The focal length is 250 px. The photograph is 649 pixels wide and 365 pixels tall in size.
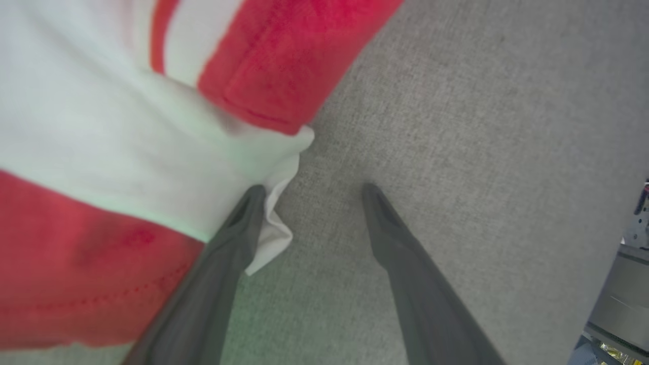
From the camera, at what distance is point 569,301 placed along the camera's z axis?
0.109m

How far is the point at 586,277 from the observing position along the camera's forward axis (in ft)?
0.355

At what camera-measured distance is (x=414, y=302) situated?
61 millimetres

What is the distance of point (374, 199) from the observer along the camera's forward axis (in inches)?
3.49

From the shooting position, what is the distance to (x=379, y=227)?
0.079 meters

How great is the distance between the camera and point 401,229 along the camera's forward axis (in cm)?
7.7

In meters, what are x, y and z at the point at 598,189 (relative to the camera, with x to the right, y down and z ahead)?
(0.120, 0.007, 0.102)

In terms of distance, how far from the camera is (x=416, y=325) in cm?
5.8

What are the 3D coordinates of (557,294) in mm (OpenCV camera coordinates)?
(108, 55, 108)

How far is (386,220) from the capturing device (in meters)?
0.081

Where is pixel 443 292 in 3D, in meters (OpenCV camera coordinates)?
(0.029, 0.029, 0.059)

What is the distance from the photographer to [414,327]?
2.35 inches
